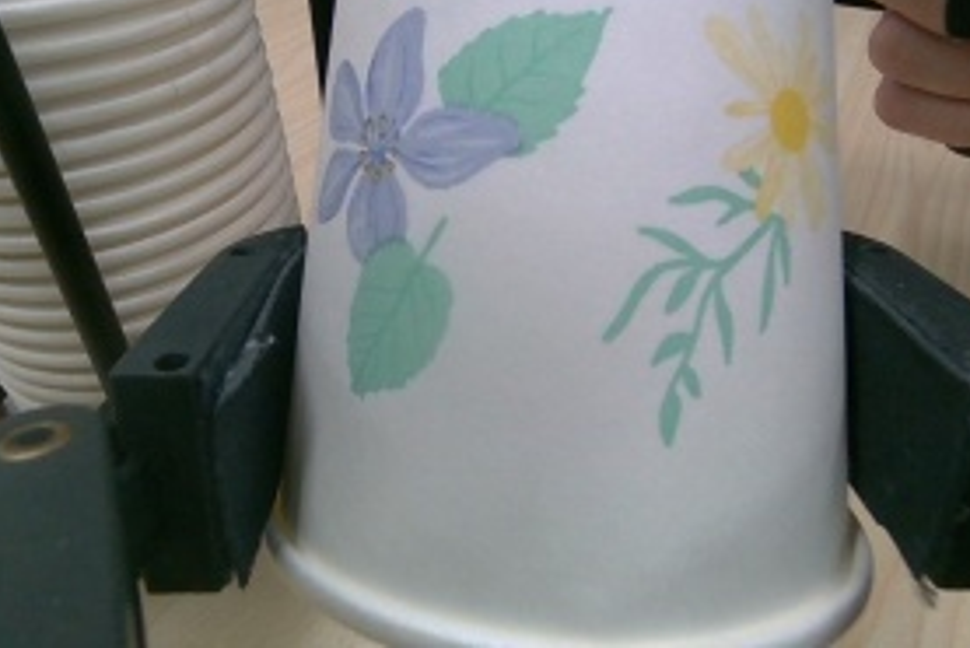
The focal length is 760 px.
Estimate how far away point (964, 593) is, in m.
0.15
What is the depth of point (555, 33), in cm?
5.9
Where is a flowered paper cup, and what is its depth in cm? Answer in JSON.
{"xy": [565, 481], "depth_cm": 5.6}
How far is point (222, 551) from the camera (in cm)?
6.5
